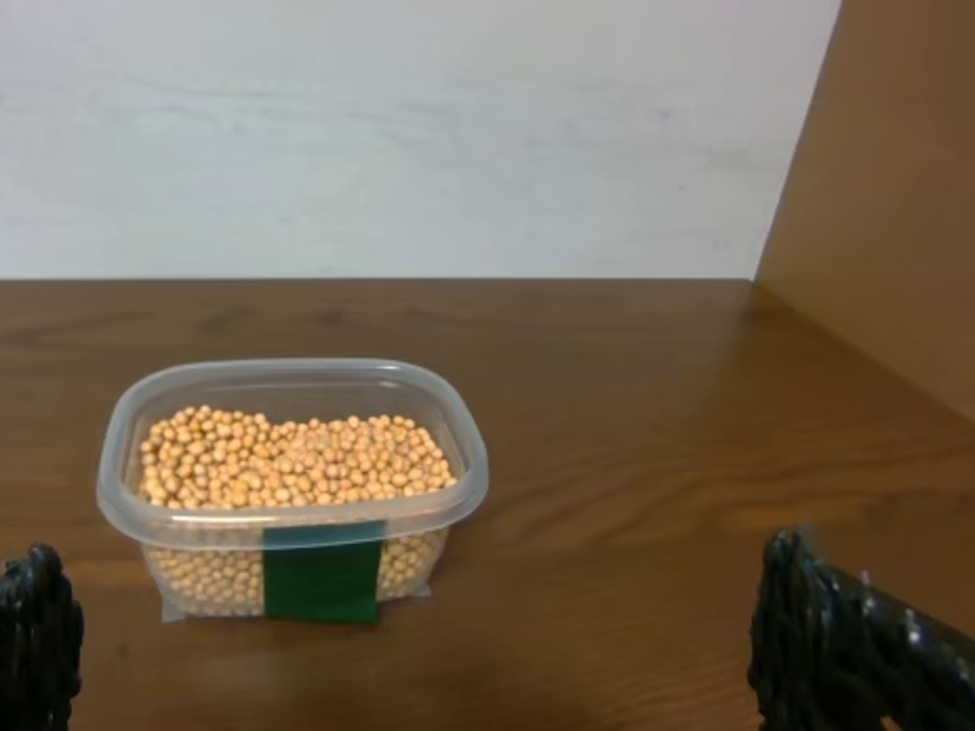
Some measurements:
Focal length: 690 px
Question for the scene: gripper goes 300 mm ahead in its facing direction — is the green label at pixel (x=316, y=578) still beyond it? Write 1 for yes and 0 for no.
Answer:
0
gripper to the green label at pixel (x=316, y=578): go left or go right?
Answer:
left
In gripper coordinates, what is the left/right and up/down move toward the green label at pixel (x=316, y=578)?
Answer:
left: 35 mm; down: 116 mm
